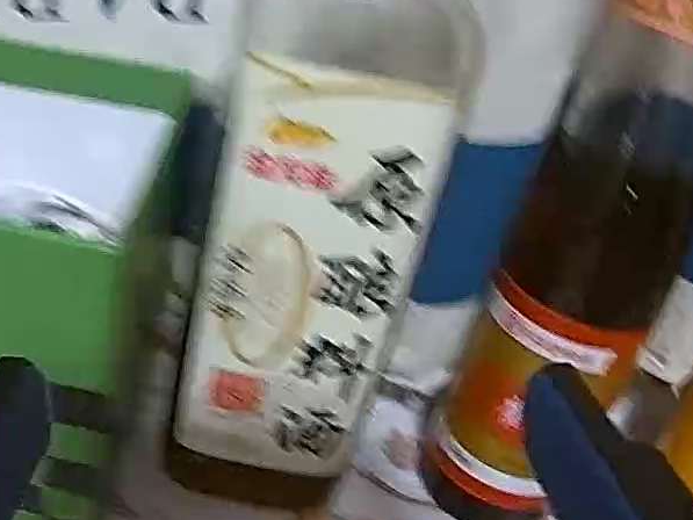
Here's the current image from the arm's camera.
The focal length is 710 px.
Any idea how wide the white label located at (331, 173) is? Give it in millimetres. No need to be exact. 61 millimetres.
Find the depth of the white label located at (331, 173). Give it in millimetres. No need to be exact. 193 millimetres.
